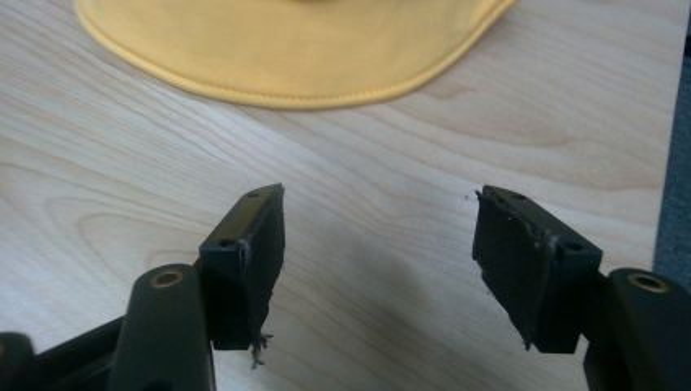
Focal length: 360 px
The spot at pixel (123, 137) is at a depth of 14.2 centimeters.
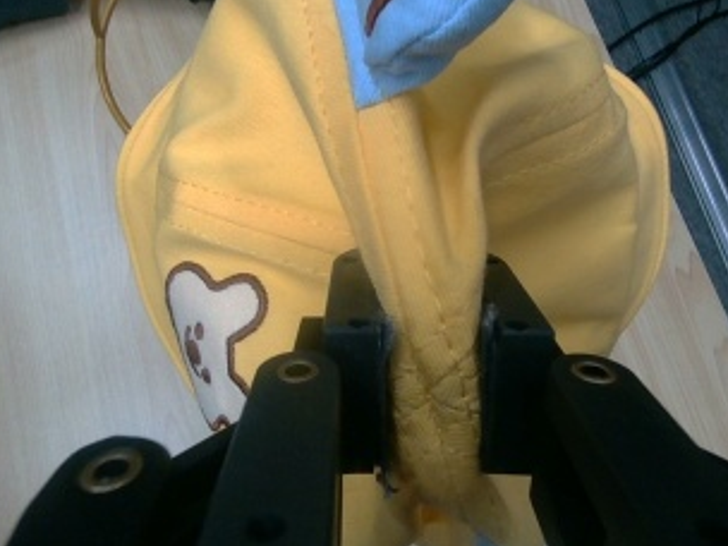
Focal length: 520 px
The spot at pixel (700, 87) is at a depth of 126.2 centimeters.
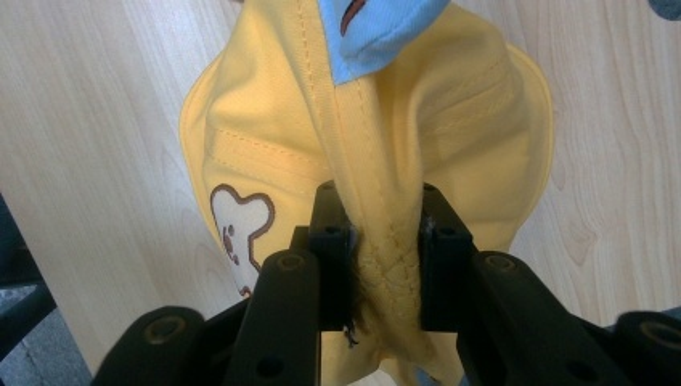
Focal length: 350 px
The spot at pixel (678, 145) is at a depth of 26.8 centimeters.
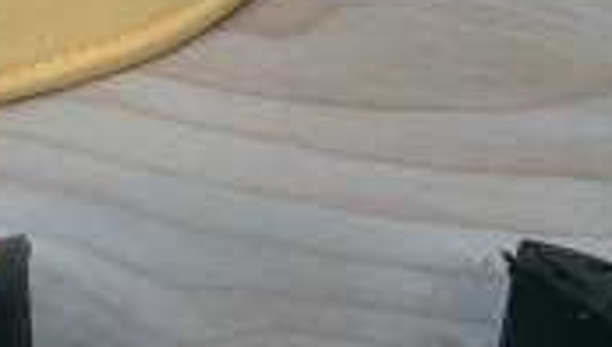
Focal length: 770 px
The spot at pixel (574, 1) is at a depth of 15.7 centimeters.
